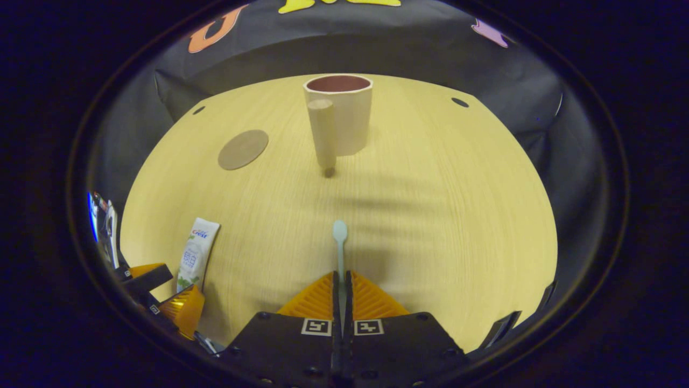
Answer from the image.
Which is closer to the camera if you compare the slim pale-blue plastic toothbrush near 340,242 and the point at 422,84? The slim pale-blue plastic toothbrush near 340,242.
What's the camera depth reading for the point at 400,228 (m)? Around 0.18 metres.
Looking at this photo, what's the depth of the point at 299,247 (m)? Around 0.17 metres.
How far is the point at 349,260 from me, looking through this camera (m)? Around 0.16 metres.
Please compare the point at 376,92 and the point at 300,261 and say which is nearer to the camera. The point at 300,261.
